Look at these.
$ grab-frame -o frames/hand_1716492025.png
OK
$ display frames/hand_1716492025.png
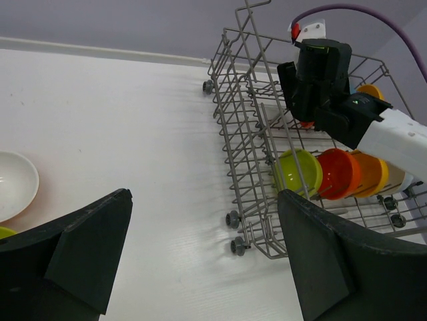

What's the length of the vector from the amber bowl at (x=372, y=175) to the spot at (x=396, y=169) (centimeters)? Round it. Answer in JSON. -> {"value_cm": 7}
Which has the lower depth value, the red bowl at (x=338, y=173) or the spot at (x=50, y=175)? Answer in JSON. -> {"value": "spot at (x=50, y=175)"}
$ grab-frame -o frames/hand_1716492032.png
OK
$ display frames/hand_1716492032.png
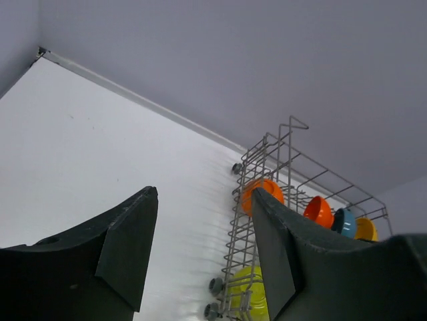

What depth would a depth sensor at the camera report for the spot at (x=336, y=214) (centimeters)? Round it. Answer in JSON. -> {"value_cm": 75}
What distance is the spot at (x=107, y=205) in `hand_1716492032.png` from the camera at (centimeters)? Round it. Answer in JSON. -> {"value_cm": 54}
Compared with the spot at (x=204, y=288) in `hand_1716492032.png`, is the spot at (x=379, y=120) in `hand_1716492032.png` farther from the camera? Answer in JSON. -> {"value": true}
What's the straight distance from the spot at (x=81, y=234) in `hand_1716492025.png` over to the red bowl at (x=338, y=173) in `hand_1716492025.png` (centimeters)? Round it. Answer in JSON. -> {"value_cm": 55}
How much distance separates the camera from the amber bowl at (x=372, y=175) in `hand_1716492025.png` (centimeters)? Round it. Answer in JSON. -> {"value_cm": 56}
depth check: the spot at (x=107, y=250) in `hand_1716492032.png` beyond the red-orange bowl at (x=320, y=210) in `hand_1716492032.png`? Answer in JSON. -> {"value": false}
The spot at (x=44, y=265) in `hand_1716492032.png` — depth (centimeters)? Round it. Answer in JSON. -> {"value_cm": 5}
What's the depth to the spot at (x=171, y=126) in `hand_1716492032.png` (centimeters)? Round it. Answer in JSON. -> {"value_cm": 74}
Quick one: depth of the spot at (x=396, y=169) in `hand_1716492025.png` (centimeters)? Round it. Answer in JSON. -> {"value_cm": 58}
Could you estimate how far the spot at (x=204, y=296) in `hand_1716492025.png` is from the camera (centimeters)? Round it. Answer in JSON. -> {"value_cm": 45}
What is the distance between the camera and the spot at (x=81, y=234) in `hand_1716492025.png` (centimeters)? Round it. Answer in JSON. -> {"value_cm": 9}
